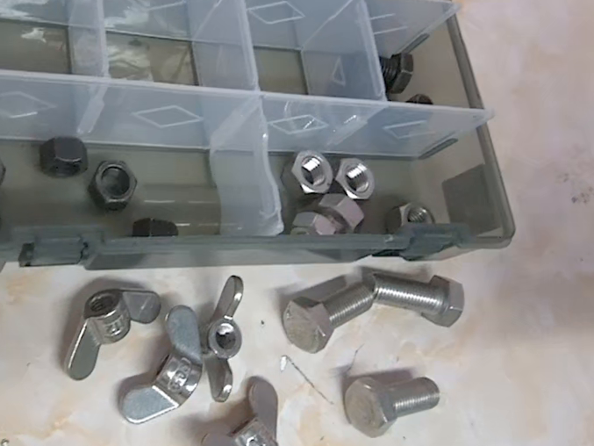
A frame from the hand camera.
If I'm looking through this camera, how far away is pixel (299, 177) in inches?
13.2 inches
is the camera less than 10 inches away from pixel (535, 125)
True or false?
false
Distance from camera to pixel (44, 121): does it exceed 4 inches? True or false?
true
Roughly how far is pixel (56, 324) from pixel (553, 329) in the actual scene in inches?
12.3 inches
farther from camera: pixel (464, 420) or pixel (56, 324)?
pixel (464, 420)
What's the straight distance from pixel (535, 125) over to pixel (560, 392) in inches?
6.9 inches
